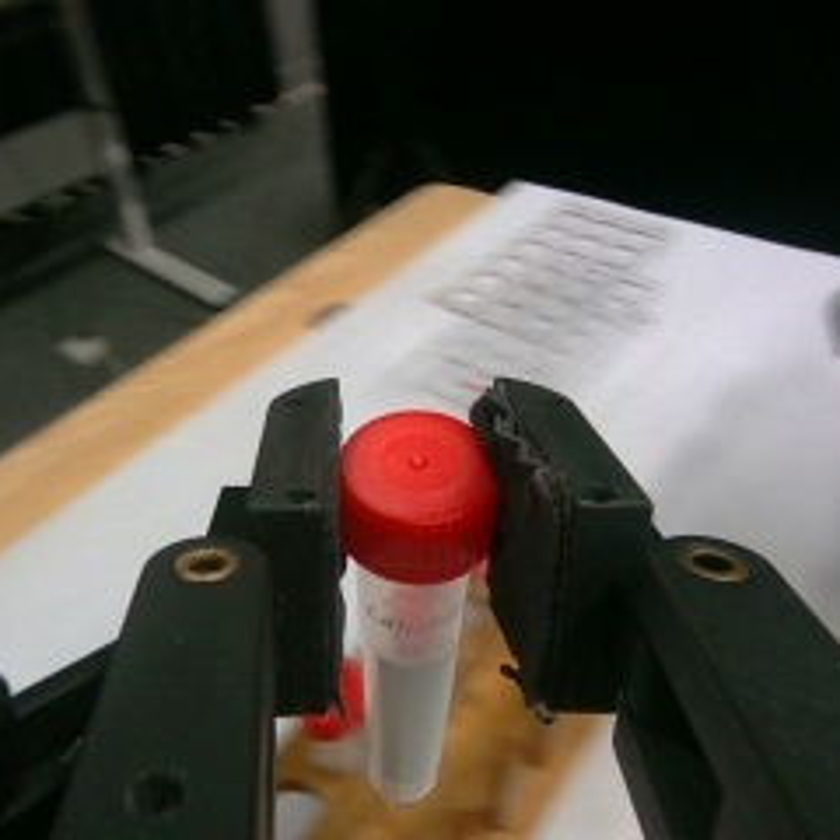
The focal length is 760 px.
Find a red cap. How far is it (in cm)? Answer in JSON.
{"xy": [418, 498], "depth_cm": 8.5}
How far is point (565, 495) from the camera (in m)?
0.073
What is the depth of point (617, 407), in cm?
47.0
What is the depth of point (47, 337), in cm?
172.0
